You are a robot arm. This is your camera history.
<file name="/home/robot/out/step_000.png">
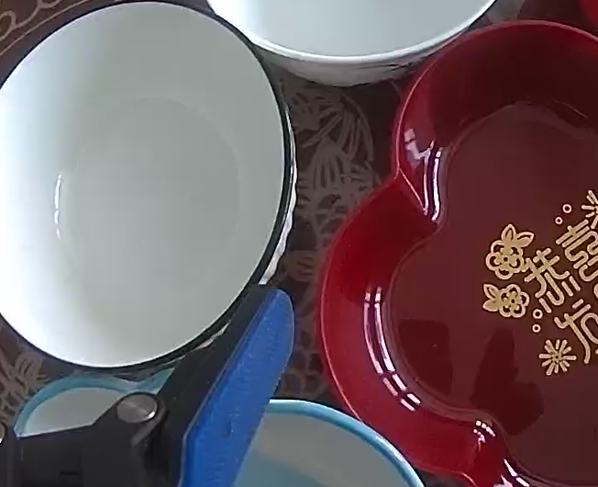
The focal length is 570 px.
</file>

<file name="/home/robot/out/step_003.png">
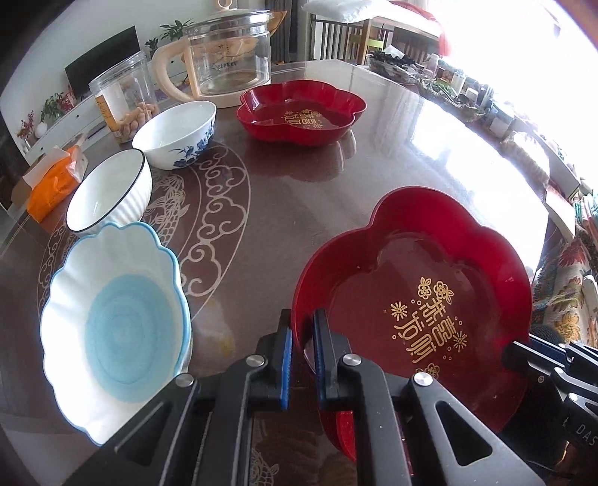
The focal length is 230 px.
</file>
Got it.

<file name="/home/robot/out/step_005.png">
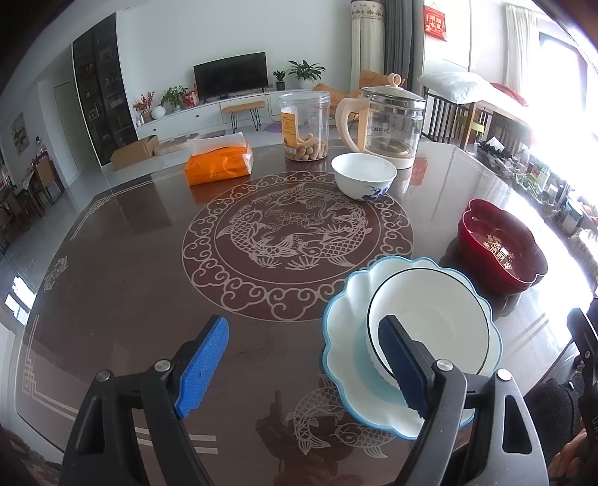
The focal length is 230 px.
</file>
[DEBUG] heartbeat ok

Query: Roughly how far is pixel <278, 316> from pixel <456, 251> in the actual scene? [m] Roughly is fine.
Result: Best guess: 0.28 m.
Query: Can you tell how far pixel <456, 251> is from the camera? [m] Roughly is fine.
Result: Roughly 0.30 m from the viewpoint.
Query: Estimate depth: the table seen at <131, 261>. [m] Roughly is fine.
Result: The depth is 0.31 m.
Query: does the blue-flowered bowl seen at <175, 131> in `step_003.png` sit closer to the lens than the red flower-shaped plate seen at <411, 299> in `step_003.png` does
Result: no
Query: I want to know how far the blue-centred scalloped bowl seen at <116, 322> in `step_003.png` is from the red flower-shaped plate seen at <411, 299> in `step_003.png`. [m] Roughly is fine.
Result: It comes to 0.24 m.
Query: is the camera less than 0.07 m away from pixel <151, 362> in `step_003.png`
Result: no
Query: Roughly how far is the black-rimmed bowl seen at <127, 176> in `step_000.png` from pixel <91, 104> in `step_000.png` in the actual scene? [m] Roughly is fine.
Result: My estimate is 0.03 m.
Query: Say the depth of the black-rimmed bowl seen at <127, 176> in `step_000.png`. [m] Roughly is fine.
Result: 0.19 m or so.
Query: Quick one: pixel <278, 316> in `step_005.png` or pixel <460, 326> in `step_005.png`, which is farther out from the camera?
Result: Looks like pixel <278, 316> in `step_005.png`.
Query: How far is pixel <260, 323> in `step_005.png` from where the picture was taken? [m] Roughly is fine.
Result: Its depth is about 0.24 m.
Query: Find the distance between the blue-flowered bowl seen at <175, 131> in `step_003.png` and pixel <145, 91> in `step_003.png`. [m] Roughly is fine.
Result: Around 0.16 m.
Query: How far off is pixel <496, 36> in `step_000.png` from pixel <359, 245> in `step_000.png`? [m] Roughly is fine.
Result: About 0.08 m, straight-line.
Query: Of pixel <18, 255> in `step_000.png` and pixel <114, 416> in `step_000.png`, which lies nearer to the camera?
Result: Closer: pixel <114, 416> in `step_000.png`
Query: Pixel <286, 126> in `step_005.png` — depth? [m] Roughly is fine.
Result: About 0.44 m from the camera.
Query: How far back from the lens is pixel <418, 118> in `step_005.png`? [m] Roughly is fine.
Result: It's roughly 0.39 m from the lens.
